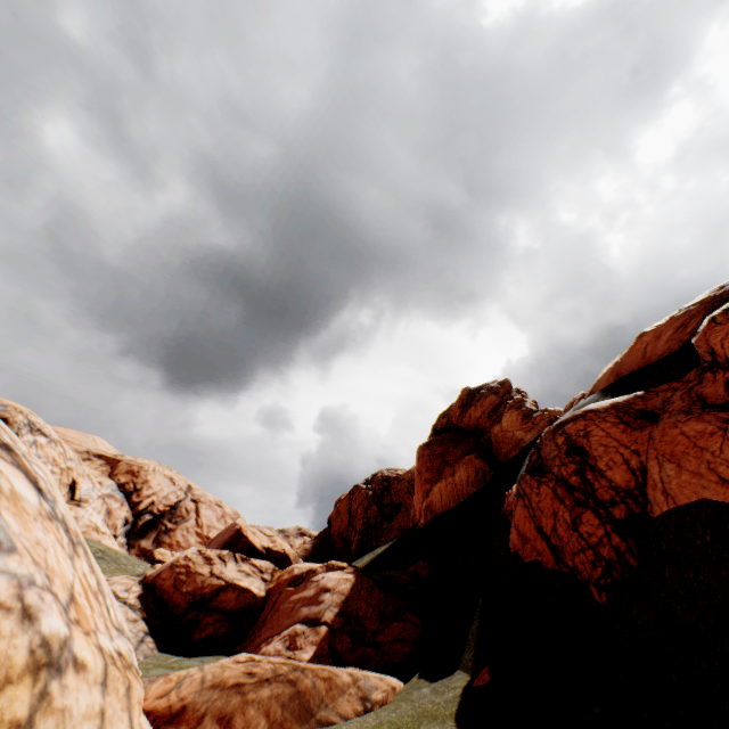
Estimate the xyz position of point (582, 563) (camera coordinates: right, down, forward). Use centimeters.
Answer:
(540, 492, 903)

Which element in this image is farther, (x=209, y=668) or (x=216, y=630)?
(x=216, y=630)

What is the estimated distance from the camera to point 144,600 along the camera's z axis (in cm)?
1769

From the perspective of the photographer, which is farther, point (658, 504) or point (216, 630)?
point (216, 630)

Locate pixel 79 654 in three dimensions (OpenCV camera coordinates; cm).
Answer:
(-268, 272, 343)

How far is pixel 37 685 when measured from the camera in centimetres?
288

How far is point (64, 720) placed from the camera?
3.07 m

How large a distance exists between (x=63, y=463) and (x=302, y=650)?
146 feet

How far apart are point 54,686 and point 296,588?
16255mm

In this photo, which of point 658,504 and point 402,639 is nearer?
point 658,504

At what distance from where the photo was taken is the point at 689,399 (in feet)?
29.8

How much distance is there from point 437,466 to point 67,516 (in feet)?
82.4

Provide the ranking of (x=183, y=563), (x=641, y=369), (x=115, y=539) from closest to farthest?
(x=641, y=369), (x=183, y=563), (x=115, y=539)

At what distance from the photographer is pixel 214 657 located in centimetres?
1562

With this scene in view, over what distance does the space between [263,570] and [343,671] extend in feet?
41.0

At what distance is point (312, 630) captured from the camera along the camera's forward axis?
547 inches

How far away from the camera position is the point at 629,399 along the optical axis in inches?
419

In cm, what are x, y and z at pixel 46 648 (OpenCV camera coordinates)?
(-267, 238, 306)

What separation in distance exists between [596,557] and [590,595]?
3.03 ft

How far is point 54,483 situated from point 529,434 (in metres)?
22.5

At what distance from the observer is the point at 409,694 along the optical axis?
991cm

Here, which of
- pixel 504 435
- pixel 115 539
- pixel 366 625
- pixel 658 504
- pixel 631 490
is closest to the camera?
pixel 658 504

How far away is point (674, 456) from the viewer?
8.38 metres
